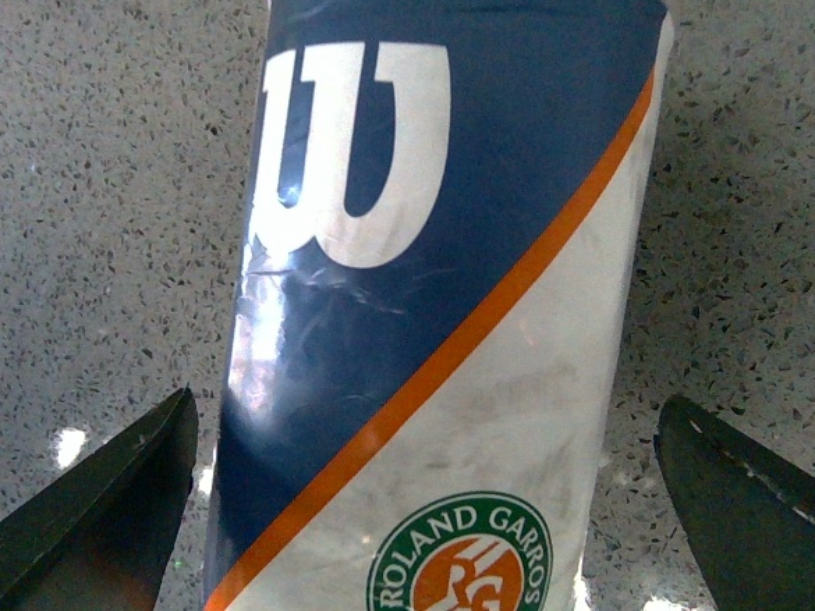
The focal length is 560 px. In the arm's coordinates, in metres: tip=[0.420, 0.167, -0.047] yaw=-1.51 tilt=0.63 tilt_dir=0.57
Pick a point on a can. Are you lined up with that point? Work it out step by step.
Can: at (443, 279)
Where the gripper would land if it went straight down: (416, 408)
Offset right in the image ≈ 0.010 m
Offset up in the image ≈ 0.022 m
Image right, in the arm's axes = (cos(yaw), sin(yaw)) = (cos(-1.51), sin(-1.51)) = (0.061, -0.998)
Image up, in the arm's axes = (-sin(yaw), cos(yaw)) = (0.998, 0.061)
Move = offset right × image right + offset up × image up = 0.010 × (0.061, -0.998) + 0.022 × (0.998, 0.061) = (0.023, -0.009) m
Target = tip + move = (0.420, 0.167) + (0.023, -0.009) = (0.443, 0.158) m
Distance to move = √(0.023² + (-0.009)²) = 0.025 m
Lined up (within 0.02 m)? 0.025 ≥ 0.02, so no
